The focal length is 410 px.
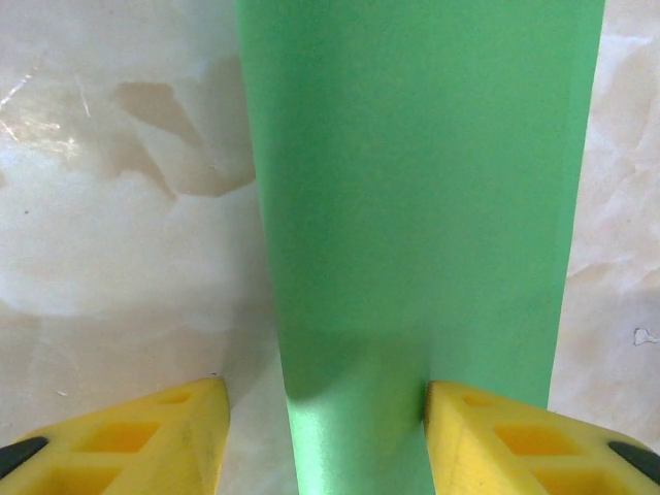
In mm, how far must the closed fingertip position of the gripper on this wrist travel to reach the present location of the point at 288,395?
10

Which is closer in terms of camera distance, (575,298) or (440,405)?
(440,405)

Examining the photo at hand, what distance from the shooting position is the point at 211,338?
0.289ft

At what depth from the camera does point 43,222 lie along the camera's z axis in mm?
70

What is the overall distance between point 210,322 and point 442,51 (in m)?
0.075

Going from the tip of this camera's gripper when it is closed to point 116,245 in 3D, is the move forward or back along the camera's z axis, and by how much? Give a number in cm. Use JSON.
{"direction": "back", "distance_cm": 1.8}

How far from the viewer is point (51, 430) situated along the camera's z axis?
67 millimetres

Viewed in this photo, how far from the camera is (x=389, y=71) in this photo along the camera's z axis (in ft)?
0.260

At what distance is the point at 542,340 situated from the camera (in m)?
0.127

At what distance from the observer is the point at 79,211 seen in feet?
0.236

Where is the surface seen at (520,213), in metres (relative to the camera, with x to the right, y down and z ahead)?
(0.052, -0.010, 0.106)

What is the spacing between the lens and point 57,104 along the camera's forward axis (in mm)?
66

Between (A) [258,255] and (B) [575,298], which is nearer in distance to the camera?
(A) [258,255]

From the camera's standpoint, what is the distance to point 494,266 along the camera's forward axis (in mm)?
107

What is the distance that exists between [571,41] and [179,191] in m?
0.098

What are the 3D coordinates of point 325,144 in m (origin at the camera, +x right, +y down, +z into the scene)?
(0.000, -0.021, 0.079)

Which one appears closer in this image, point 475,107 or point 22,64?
point 22,64

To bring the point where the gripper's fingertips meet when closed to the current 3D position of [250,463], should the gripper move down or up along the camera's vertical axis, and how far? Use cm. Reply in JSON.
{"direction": "down", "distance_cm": 2.0}

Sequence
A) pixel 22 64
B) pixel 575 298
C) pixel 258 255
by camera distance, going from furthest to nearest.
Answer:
pixel 575 298 > pixel 258 255 > pixel 22 64

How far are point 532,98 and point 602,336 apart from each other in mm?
92

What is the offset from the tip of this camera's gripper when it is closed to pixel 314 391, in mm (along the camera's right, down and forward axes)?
(-3, -1, 4)

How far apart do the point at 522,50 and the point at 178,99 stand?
76 millimetres

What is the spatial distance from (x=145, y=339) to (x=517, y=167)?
0.095 metres

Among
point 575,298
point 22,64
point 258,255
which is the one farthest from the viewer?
point 575,298

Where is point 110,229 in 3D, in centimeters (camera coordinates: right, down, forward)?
(-3.9, -0.4, 7.5)

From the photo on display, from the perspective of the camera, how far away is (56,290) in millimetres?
74
